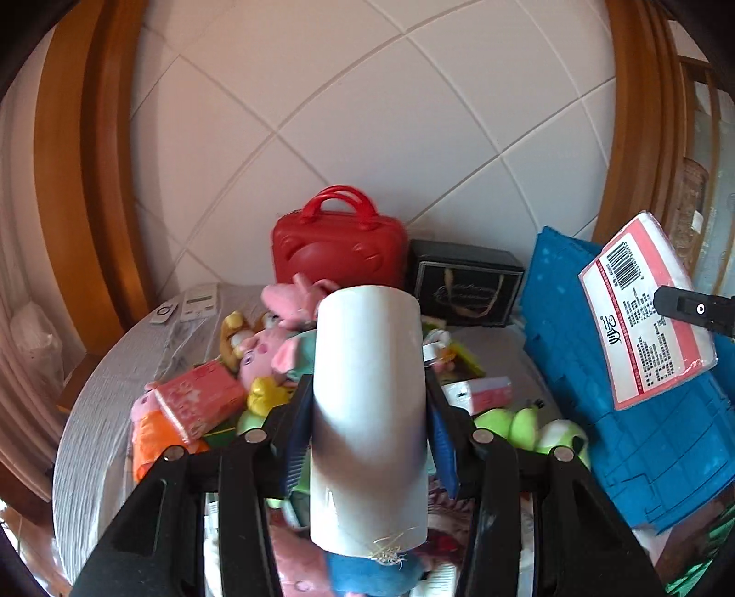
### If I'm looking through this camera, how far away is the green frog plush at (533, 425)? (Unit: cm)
~30 cm

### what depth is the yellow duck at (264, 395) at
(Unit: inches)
~13 in

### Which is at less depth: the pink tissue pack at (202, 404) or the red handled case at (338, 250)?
The pink tissue pack

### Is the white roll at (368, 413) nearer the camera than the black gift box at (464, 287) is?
Yes

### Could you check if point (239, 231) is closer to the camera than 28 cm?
No

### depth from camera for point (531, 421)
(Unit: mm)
~302 mm

